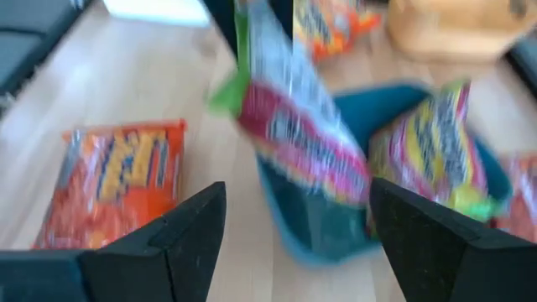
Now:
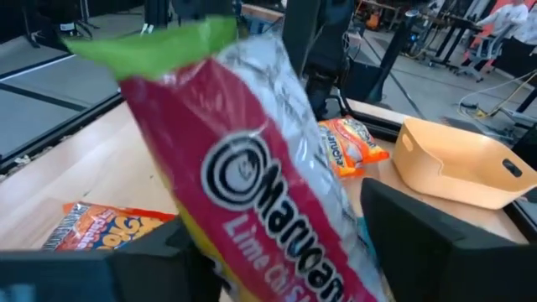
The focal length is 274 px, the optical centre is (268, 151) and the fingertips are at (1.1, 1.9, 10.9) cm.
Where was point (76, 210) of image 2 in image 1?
[76, 139]
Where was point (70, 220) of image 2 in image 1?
[74, 148]
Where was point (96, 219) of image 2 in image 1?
[96, 142]
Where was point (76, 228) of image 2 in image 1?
[82, 154]
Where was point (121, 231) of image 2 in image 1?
[123, 148]
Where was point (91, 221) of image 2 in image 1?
[93, 145]
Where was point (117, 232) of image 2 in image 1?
[120, 151]
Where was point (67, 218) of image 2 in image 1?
[71, 147]
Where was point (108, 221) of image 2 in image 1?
[108, 142]
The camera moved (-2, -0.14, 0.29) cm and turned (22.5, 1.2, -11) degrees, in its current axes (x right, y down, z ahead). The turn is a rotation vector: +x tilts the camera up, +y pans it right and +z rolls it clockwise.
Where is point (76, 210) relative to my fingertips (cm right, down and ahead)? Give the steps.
Same point in image 1: (76, 139)
Lens distortion: small
Corrected for the turn = (76, 139) rotated by (-22.5, -1.2, 11) degrees = (56, 210)
Shift in x = 56 - 76 = -20 px
Pixels from centre = 56 - 268 = -212 px
Depth = (focal length * move right - pixels from centre * move ahead) / shift = (274 * (-2) - (-212) * 0.29) / (-20) = (-548 - (-61.48)) / (-20) = -486.52 / (-20) = 24.3 cm
Right of the camera: about -17.2 cm
Down from the camera: about 5.4 cm
From the fingertips = (right, down, depth) - fingertips = (-17.2, 5.4, 24.3) - (1.1, 1.9, 10.9) = (-18.3, 3.5, 13.4) cm
If I closed now, would that point be between the fingertips? no
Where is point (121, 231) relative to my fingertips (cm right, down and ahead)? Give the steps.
Same point in image 1: (123, 148)
Lens distortion: small
Corrected for the turn = (123, 148) rotated by (-22.5, -1.2, 11) degrees = (100, 229)
Shift in x = 100 - 121 = -21 px
Pixels from centre = 100 - 268 = -168 px
Depth = (focal length * move right - pixels from centre * move ahead) / shift = (274 * (-2) - (-168) * 0.29) / (-21) = (-548 - (-48.72)) / (-21) = -499.28 / (-21) = 23.8 cm
Right of the camera = (x - centre x) * depth / focal length = (121 - 268) * 23.8 / 274 = -12.8 cm
Down from the camera = (y - centre y) * depth / focal length = (231 - 151) * 23.8 / 274 = 6.9 cm
From the fingertips = (right, down, depth) - fingertips = (-12.8, 6.9, 23.8) - (1.1, 1.9, 10.9) = (-13.9, 5.0, 12.9) cm
If I closed now, would that point be between the fingertips? no
